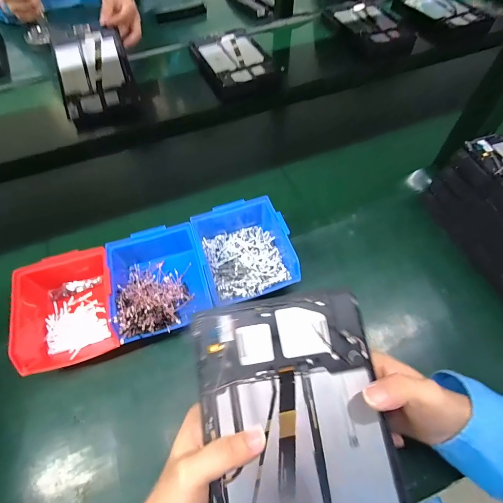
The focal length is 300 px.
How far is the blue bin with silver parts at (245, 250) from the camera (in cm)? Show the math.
Endpoints: (233, 202), (262, 296)
Real size ≈ 14.4 cm
Size in pixels = √((262 - 233)² + (296 - 202)²) = 98 px
Depth = focal length × real size / size in pixels = 300 × 14.4 / 98 = 44.1 cm
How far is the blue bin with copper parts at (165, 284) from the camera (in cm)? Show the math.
Endpoints: (140, 231), (168, 332)
Real size ≈ 14.7 cm
Size in pixels = √((168 - 140)² + (332 - 231)²) = 105 px
Depth = focal length × real size / size in pixels = 300 × 14.7 / 105 = 42.0 cm
